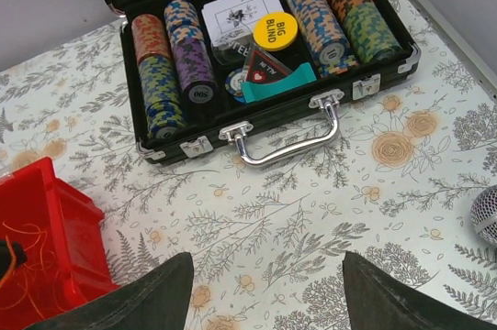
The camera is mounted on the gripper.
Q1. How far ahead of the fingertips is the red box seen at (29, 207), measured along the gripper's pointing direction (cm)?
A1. About 15.6 cm along the axis.

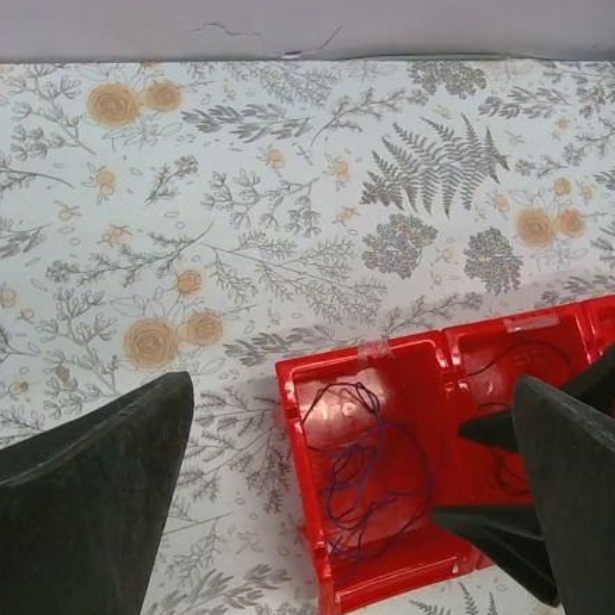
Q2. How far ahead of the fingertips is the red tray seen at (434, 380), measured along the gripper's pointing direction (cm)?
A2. About 13.8 cm along the axis.

